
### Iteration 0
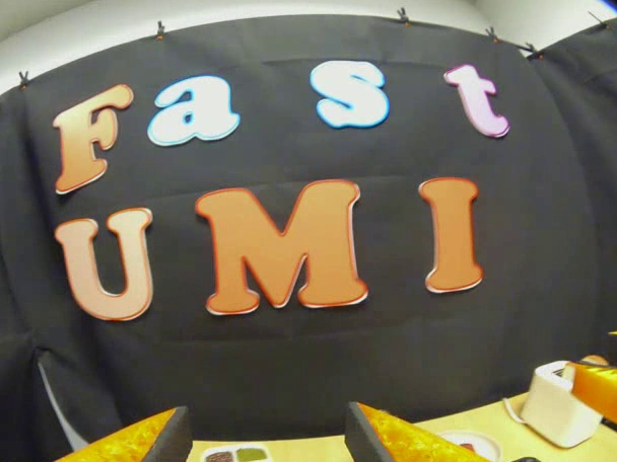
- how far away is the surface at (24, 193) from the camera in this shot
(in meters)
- 0.757 m.

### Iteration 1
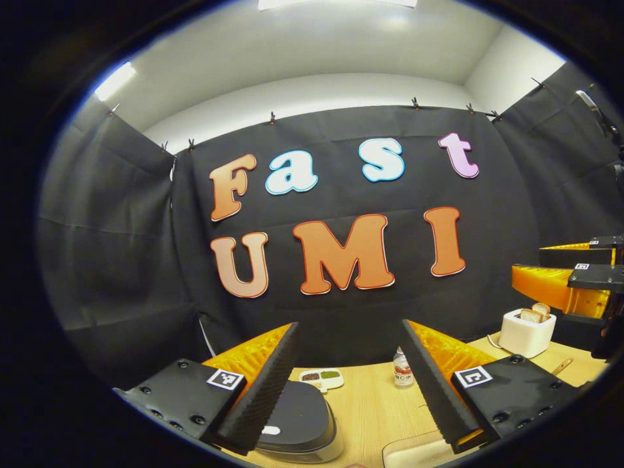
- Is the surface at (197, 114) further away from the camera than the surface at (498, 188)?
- Yes.
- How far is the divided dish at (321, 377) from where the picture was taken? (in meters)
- 0.627 m.
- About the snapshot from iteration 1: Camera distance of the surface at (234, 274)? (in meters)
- 0.902 m.
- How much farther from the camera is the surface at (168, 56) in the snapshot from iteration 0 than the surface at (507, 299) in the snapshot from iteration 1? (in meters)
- 0.272 m.
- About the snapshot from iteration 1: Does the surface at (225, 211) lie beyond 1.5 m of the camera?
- No.
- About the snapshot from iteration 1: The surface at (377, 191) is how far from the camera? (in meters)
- 0.779 m.
